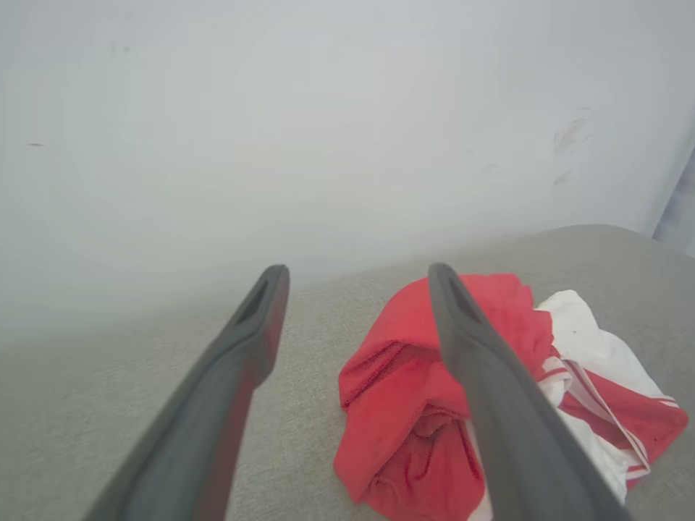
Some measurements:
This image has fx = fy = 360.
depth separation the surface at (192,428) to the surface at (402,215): 54cm
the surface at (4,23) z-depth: 34cm
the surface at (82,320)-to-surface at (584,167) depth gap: 19cm
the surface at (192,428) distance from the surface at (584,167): 85cm
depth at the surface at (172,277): 52cm
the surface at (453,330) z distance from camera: 8cm
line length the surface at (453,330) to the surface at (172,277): 52cm
